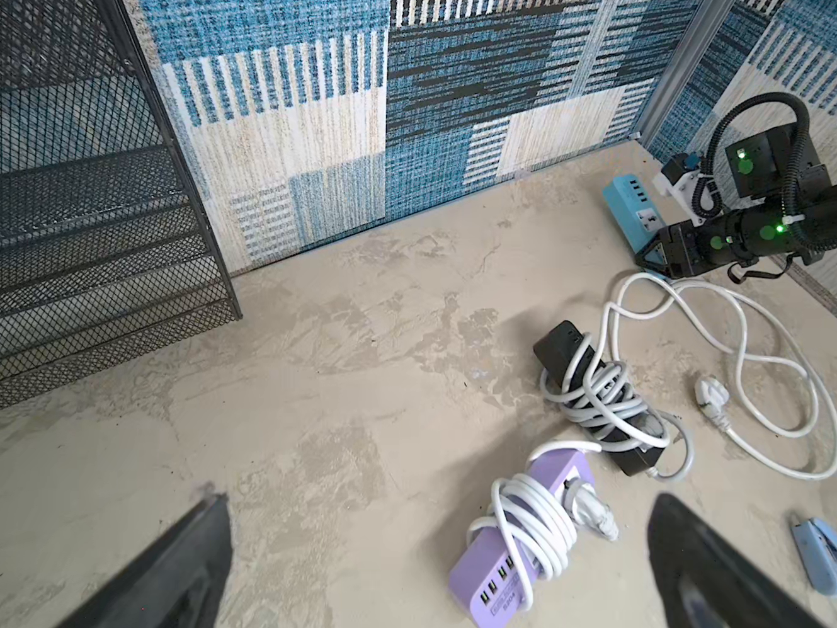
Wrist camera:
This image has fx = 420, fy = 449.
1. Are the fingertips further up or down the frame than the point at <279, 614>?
Up.
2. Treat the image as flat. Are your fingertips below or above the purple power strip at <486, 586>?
Above.
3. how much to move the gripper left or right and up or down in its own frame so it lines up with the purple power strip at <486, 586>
Right 35 millimetres; down 266 millimetres.
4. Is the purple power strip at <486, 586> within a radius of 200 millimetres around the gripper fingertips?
Nope.
